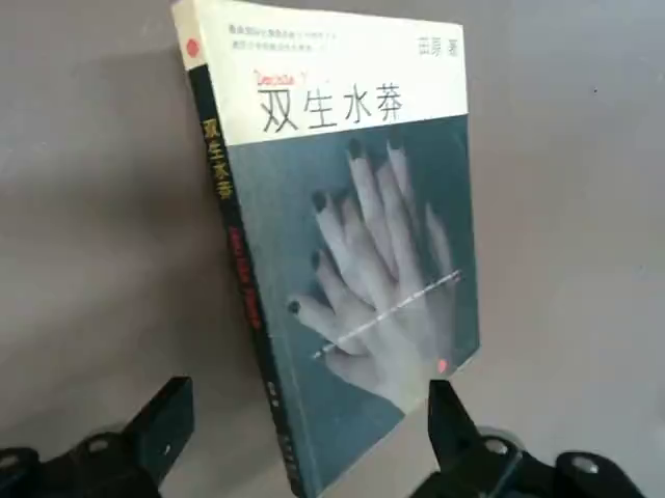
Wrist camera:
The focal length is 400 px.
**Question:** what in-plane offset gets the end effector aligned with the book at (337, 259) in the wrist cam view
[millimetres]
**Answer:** 9 millimetres right / 44 millimetres up.

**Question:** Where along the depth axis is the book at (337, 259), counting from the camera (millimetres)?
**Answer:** 187 millimetres.

